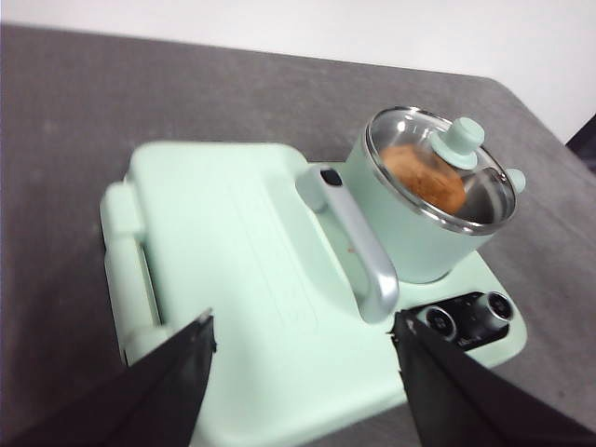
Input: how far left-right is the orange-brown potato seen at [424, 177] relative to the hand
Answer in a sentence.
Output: With respect to the gripper tips, the lateral displacement of the orange-brown potato seen at [424, 177] is 11.0 centimeters right.
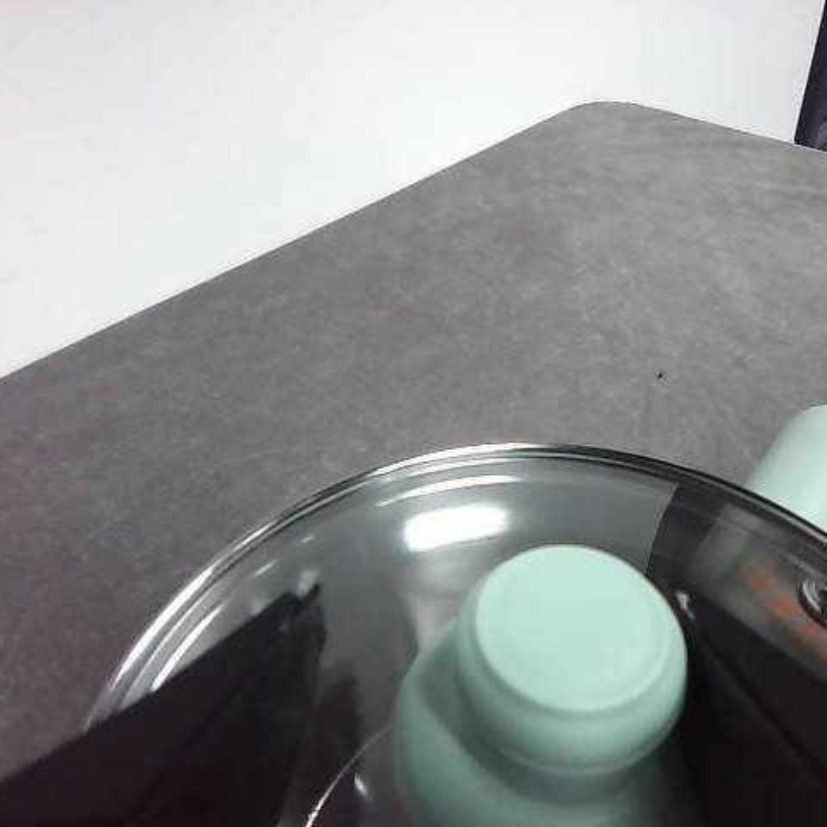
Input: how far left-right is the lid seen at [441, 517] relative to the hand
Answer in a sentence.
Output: With respect to the gripper tips, the lateral displacement of the lid seen at [441, 517] is 1.2 centimeters left.
